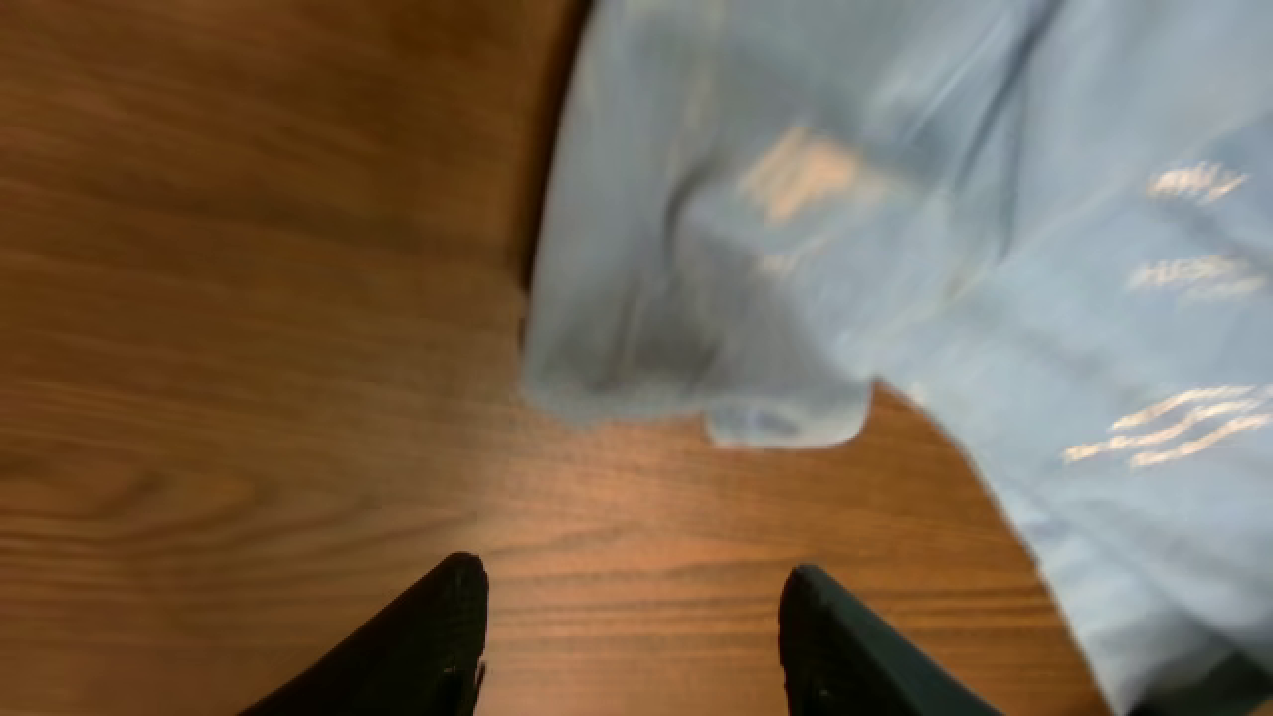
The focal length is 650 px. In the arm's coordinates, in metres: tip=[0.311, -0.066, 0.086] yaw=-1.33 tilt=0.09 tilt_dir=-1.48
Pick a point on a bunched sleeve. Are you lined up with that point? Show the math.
Bunched sleeve: pixel (697, 358)
Where the gripper would land: (608, 333)
Error right in the picture ≈ 0.025 m
Error up in the picture ≈ -0.007 m
Picture right, in the arm's axes = (cos(yaw), sin(yaw)) = (cos(-1.33), sin(-1.33)) = (0.238, -0.971)
Picture up, in the arm's axes = (-sin(yaw), cos(yaw)) = (0.971, 0.238)
Move = error right × picture right + error up × picture up = 0.025 × (0.238, -0.971) + (-0.007) × (0.971, 0.238) = (-0.001, -0.026) m
New position = tip + move = (0.311, -0.066) + (-0.001, -0.026) = (0.310, -0.092) m
Distance to move = √((-0.001)² + (-0.026)²) = 0.026 m
Lined up (within 0.02 m)? 0.026 ≥ 0.02, so no
